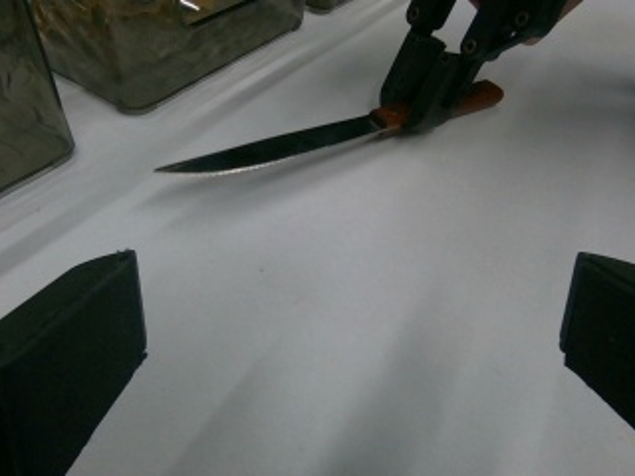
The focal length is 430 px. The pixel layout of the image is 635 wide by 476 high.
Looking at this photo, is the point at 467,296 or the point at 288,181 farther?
the point at 288,181

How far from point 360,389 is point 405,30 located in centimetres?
26.8

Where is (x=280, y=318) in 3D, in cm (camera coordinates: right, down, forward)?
(-1.3, 2.8, 14.8)

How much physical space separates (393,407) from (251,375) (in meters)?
0.046

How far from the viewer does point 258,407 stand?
0.419ft

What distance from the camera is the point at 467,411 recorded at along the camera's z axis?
5.40 inches

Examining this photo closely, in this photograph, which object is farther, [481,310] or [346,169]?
[346,169]

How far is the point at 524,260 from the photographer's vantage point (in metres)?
0.183

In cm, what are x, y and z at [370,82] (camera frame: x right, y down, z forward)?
(3.1, -9.3, 25.8)

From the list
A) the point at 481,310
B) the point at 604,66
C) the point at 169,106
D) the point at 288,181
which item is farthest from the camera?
the point at 604,66

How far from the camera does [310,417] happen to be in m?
0.128

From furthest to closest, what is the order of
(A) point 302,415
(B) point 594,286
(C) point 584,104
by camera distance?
(C) point 584,104 > (A) point 302,415 > (B) point 594,286

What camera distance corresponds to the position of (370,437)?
127 mm

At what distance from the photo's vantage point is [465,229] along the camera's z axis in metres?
0.190

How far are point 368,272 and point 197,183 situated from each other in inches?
3.18

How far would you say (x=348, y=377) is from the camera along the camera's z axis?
0.453 feet

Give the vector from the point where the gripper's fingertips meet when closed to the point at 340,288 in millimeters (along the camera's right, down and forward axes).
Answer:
(0, 11, 46)

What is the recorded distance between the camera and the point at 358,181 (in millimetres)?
199

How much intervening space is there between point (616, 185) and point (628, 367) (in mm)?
196

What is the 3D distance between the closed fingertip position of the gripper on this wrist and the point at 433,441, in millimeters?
62

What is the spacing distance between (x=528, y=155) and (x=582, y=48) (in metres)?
0.179

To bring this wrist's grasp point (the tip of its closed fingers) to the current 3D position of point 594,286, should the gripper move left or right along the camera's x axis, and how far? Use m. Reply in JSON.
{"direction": "right", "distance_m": 0.043}

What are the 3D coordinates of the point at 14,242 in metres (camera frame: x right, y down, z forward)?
(-0.107, 0.002, 0.150)

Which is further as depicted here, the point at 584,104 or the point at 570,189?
the point at 584,104

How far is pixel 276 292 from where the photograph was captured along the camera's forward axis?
15.4cm

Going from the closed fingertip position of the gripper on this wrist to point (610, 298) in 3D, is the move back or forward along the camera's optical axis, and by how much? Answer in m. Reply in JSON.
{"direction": "back", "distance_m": 0.037}

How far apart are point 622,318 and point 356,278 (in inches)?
3.80
